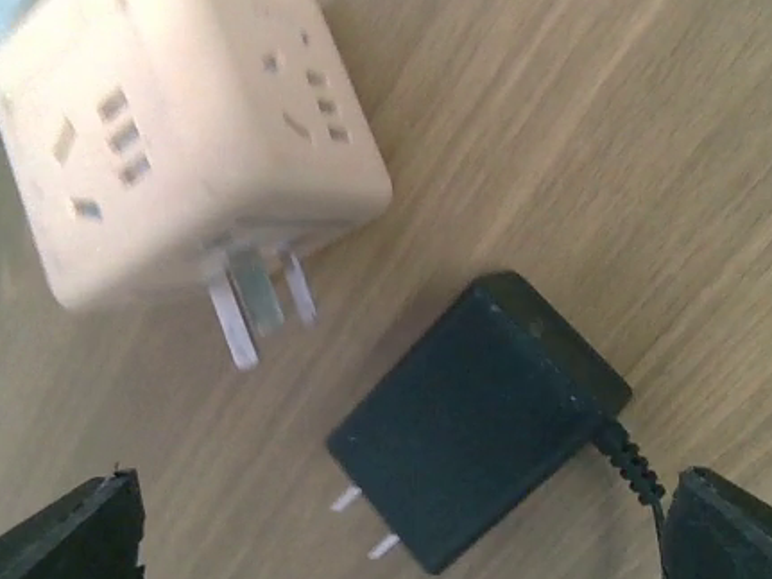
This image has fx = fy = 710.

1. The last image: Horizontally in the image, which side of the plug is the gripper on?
Right
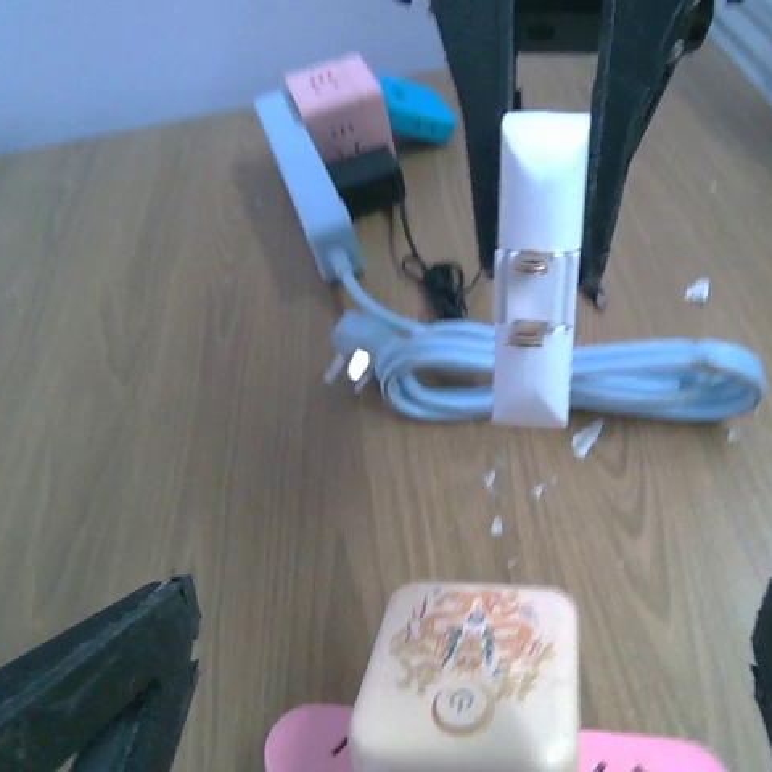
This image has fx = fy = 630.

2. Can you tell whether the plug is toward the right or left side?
Right
